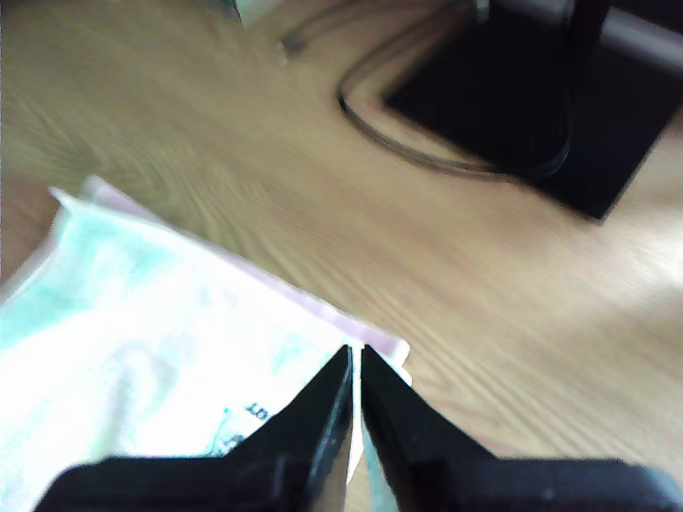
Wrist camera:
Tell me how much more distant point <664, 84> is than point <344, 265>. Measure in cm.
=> 6.8
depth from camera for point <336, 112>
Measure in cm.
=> 37.2
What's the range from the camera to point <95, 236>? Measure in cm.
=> 31.4
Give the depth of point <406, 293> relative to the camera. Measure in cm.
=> 29.1
